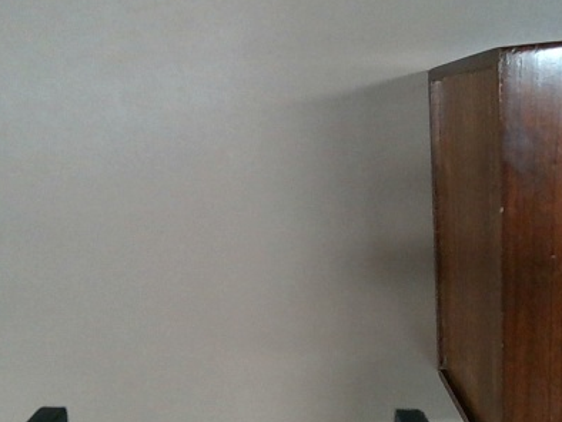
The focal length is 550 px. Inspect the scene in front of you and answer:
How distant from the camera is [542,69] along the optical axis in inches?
15.19

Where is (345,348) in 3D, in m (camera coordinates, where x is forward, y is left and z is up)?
(0.648, -0.076, -0.162)

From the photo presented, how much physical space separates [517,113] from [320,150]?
25.2 cm

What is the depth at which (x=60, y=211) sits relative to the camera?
0.63m

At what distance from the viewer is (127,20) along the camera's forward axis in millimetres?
594

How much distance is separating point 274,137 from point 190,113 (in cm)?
9.6

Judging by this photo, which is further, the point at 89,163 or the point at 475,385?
the point at 89,163

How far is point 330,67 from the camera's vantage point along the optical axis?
596 mm

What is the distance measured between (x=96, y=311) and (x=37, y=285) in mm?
76

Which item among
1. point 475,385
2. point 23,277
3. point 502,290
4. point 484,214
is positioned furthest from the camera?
point 23,277

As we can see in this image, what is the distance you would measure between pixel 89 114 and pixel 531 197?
0.46 metres

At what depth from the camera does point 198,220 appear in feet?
2.06

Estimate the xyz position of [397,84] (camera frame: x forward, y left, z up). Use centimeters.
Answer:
(59.7, -12.3, 13.4)

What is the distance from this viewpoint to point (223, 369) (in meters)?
0.66

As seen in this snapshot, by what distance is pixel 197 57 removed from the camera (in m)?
0.60

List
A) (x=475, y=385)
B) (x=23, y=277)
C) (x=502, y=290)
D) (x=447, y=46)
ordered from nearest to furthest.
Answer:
(x=502, y=290) < (x=475, y=385) < (x=447, y=46) < (x=23, y=277)

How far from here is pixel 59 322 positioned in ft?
2.15

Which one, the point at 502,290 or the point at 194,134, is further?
the point at 194,134

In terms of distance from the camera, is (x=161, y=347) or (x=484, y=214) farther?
(x=161, y=347)

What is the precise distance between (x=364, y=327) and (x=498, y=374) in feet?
0.74

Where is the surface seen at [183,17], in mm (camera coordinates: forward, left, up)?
(592, 105, 206)

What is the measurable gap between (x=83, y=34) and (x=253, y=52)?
0.19 m

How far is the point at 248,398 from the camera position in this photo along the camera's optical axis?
26.11 inches
